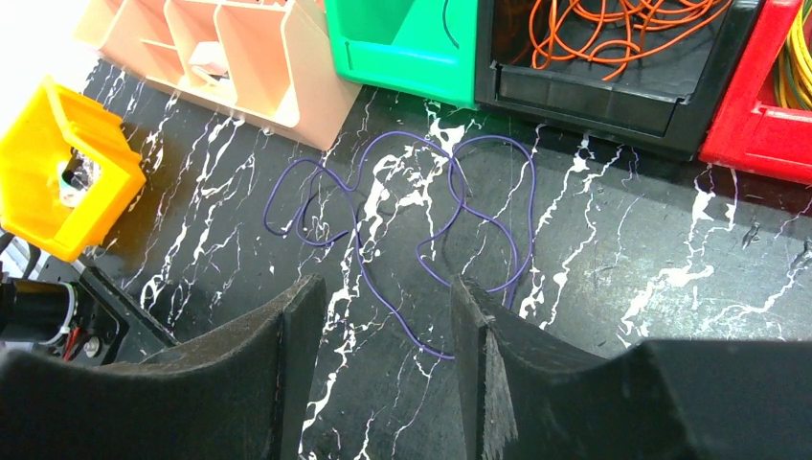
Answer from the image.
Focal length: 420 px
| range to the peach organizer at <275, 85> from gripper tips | 11 in |
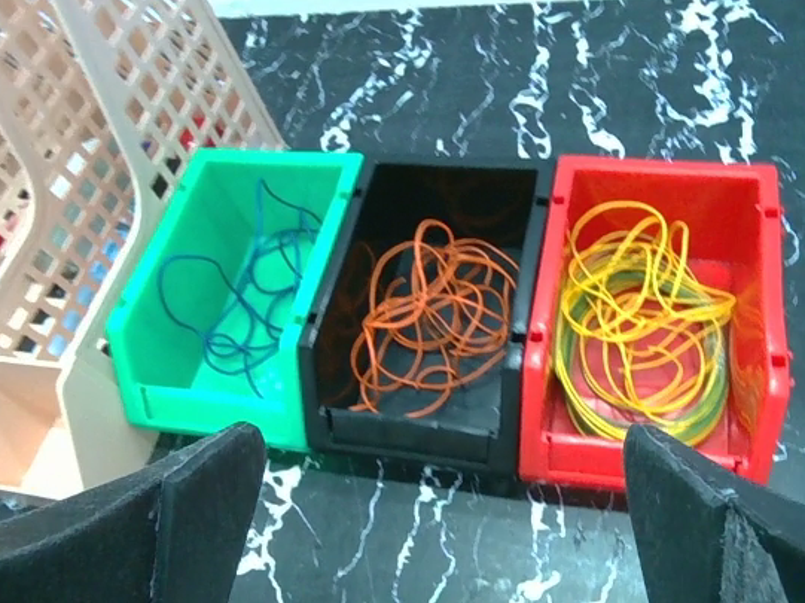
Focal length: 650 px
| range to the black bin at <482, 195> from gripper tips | 11 in |
